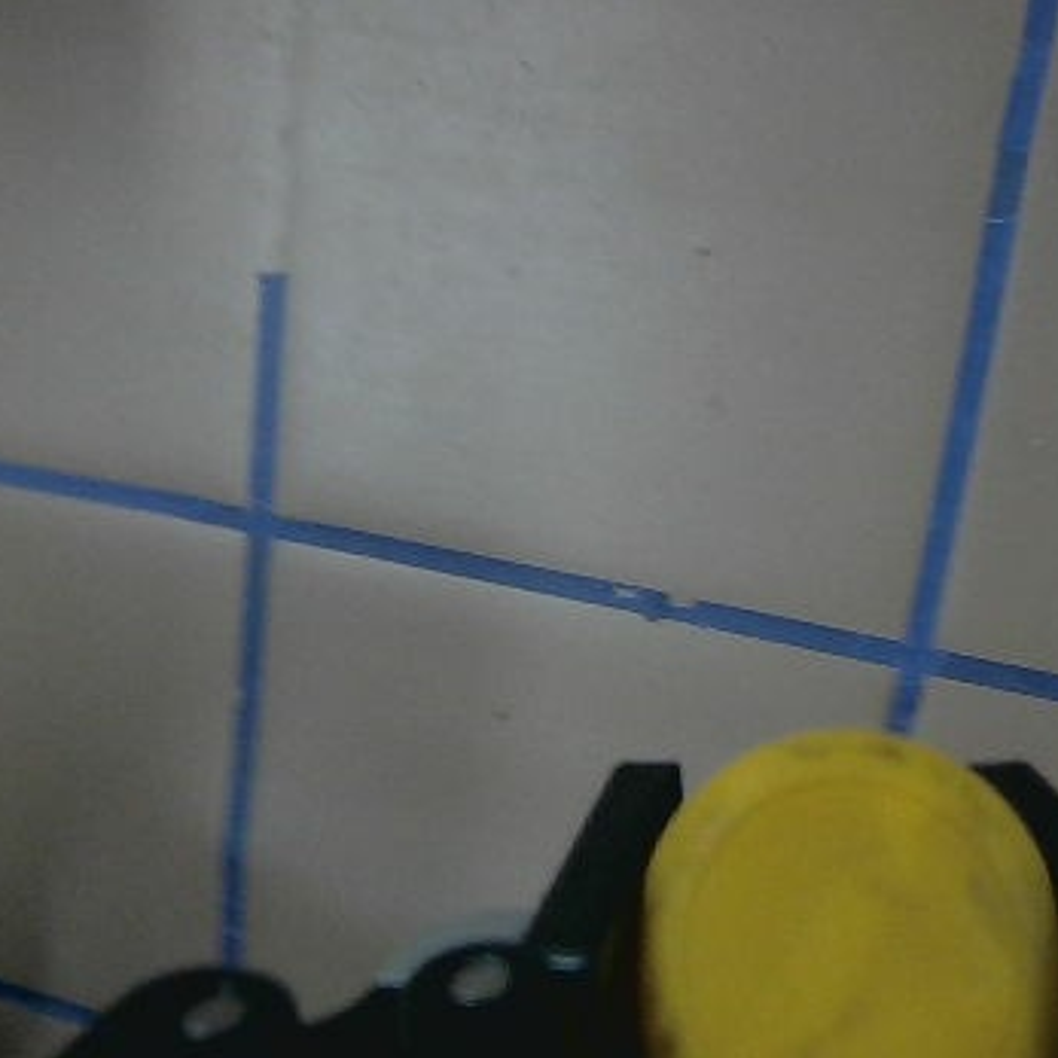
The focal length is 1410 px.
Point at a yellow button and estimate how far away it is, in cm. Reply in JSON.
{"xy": [849, 900], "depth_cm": 12.6}
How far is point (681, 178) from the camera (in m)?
0.47
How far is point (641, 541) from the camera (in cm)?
49.9
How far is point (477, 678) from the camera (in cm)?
52.5
